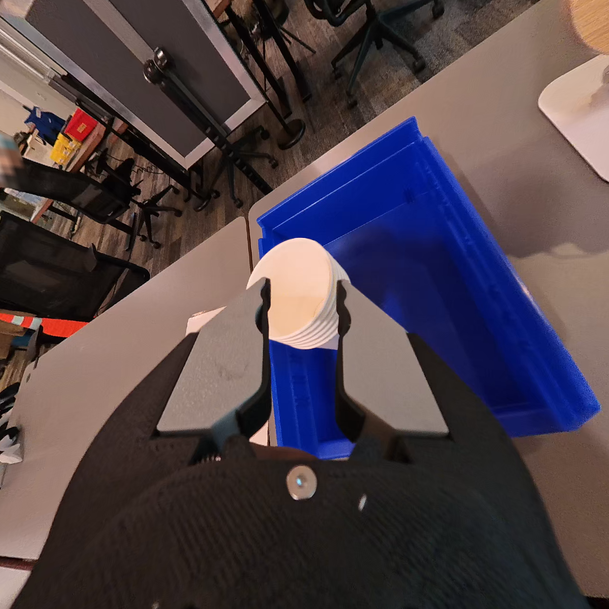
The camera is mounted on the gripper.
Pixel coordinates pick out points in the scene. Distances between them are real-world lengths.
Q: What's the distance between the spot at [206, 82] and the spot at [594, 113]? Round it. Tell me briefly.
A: Roughly 56 cm in a straight line.
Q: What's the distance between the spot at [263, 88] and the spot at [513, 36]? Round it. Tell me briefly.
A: Roughly 263 cm in a straight line.
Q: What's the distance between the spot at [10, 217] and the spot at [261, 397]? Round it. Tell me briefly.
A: Roughly 192 cm in a straight line.
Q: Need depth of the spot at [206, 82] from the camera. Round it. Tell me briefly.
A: 46 cm, roughly.
